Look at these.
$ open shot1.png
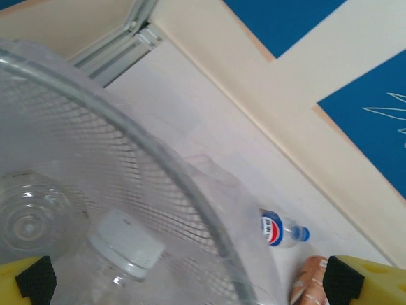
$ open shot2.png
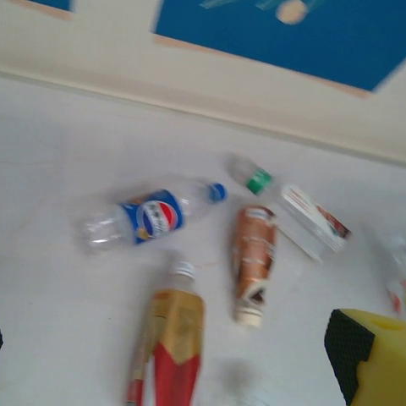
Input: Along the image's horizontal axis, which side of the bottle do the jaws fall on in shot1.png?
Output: left
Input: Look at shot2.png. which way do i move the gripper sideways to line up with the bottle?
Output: left
